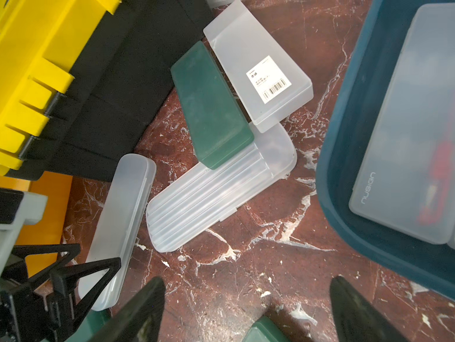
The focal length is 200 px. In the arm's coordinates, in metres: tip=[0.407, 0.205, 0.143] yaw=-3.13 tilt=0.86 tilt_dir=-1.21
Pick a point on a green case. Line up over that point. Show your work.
Green case: at (261, 335)
Going straight down, the gripper lands at: (292, 264)
Offset right in the picture ≈ -0.028 m
Offset up in the picture ≈ -0.054 m
Picture right, in the arm's axes = (cos(yaw), sin(yaw)) = (cos(-3.13), sin(-3.13)) = (-1.000, -0.012)
Picture up, in the arm's axes = (-sin(yaw), cos(yaw)) = (0.012, -1.000)
Move = offset right × picture right + offset up × picture up = -0.028 × (-1.000, -0.012) + (-0.054) × (0.012, -1.000) = (0.027, 0.054) m
Goal = tip + move = (0.407, 0.205) + (0.027, 0.054) = (0.434, 0.259) m
Length of the move = √(0.027² + 0.054²) = 0.060 m
Lined up already (within 0.02 m)? 0.060 ≥ 0.02, so no
